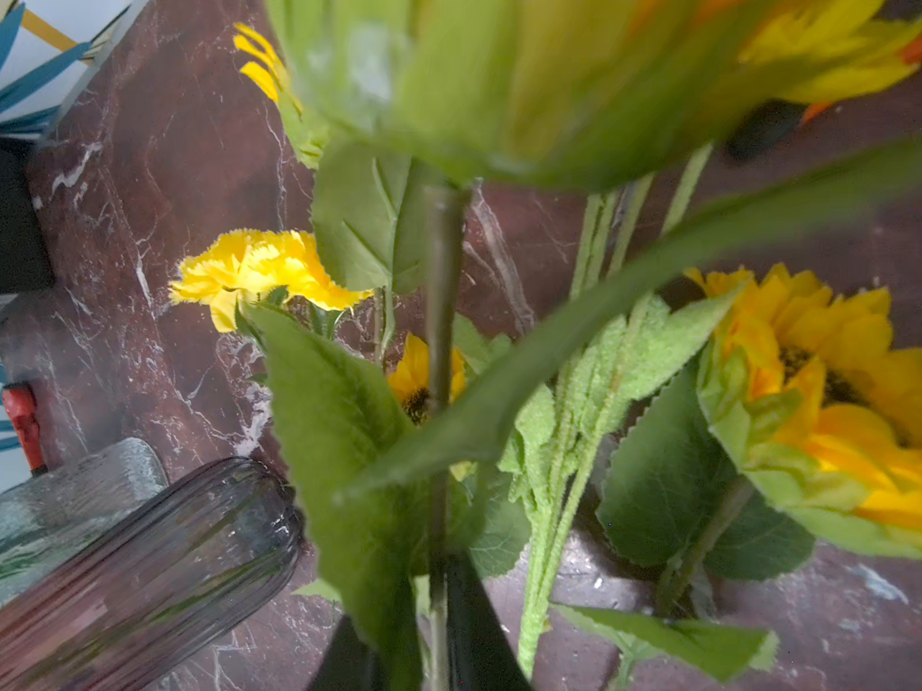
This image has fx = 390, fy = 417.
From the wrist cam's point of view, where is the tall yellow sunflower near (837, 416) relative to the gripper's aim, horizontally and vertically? Right 89 mm, up 38 mm.
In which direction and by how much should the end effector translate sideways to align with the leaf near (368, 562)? Left 8 mm.
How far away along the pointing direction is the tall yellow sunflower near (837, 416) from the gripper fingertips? 5 mm.
